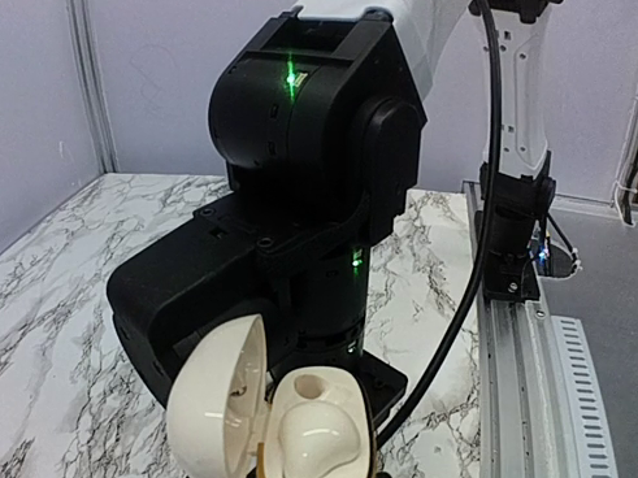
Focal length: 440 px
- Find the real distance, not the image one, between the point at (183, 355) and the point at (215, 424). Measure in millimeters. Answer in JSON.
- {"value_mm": 89}
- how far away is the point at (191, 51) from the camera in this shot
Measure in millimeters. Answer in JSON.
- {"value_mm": 724}
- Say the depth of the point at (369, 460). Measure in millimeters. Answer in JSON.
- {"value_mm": 72}
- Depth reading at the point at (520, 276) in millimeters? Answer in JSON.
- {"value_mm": 484}
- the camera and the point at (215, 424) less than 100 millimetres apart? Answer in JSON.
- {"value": true}
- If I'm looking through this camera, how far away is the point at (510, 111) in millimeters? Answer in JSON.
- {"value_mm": 372}
